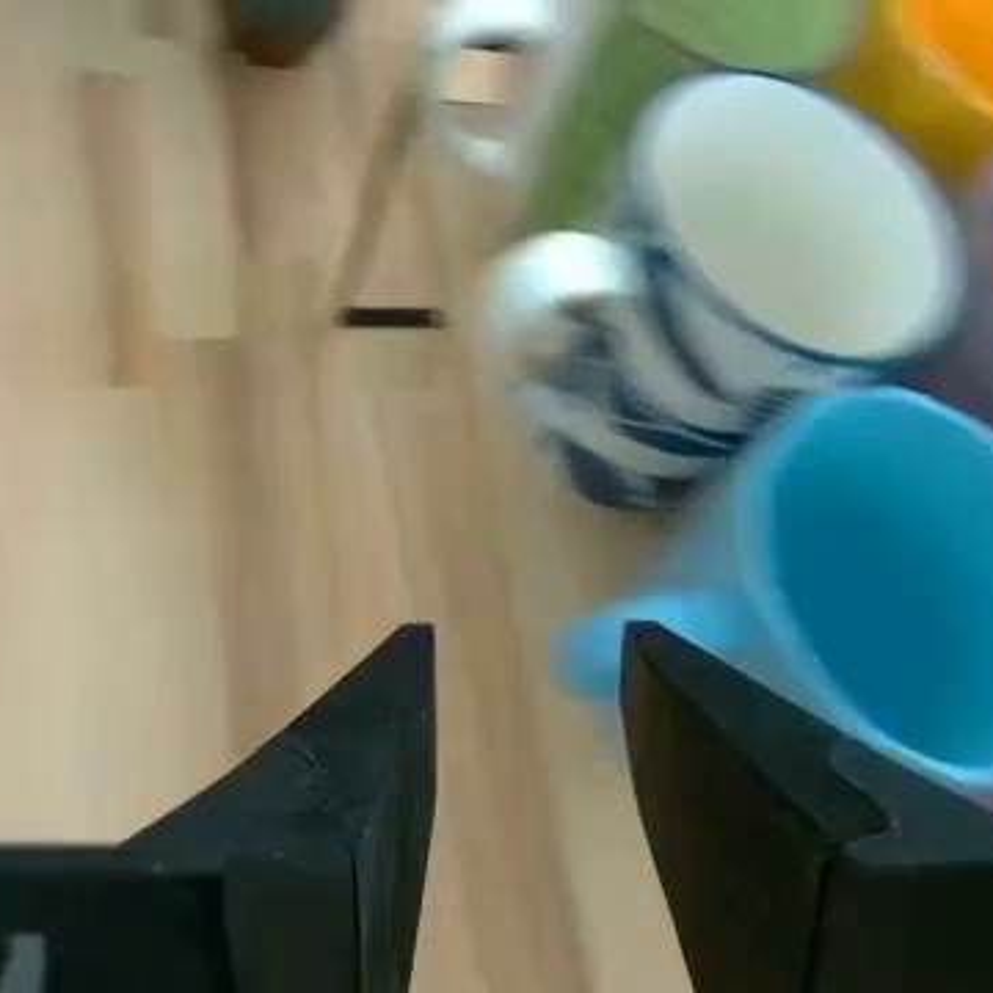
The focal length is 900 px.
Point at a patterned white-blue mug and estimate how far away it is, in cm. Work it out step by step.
Location: (765, 288)
Endpoints: (631, 139), (790, 404)
Size in pixels = sqrt((790 - 631)**2 + (404 - 139)**2) = 309 px
Actual size ~ 7.0 cm
Depth = focal length * actual size / size in pixels = 900 * 7.0 / 309 = 20.4 cm
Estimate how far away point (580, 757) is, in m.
0.41
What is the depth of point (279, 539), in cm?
40.9
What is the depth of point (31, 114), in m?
0.47
